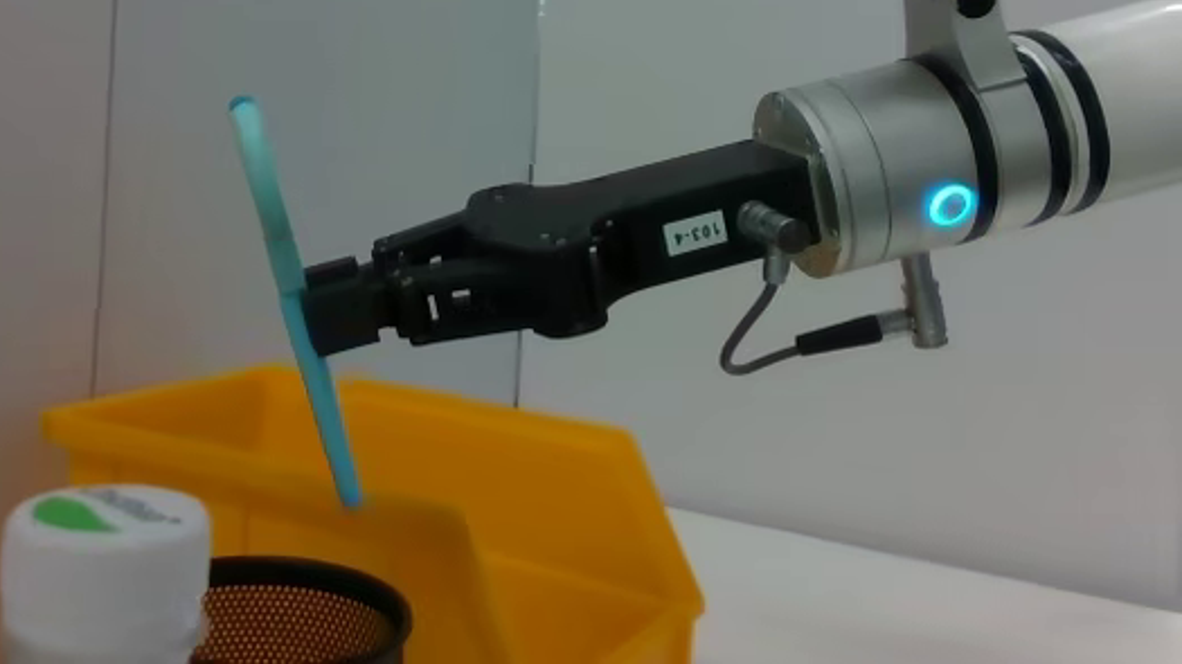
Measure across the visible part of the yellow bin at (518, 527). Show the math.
Physical size ≈ 24.3 cm
Opposite edges: (71, 458), (696, 585)
Apparent size = sqrt((696 - 71)^2 + (585 - 458)^2) = 638 px
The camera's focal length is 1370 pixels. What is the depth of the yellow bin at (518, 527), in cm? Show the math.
Depth = focal length * physical size / apparent size = 1370 * 24.3 / 638 = 52.2 cm
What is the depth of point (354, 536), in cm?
45.6
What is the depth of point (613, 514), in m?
0.545
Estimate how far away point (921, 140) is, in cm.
41.4
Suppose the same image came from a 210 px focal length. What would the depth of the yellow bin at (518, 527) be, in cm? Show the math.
Depth = focal length * physical size / apparent size = 210 * 24.3 / 638 = 8.0 cm
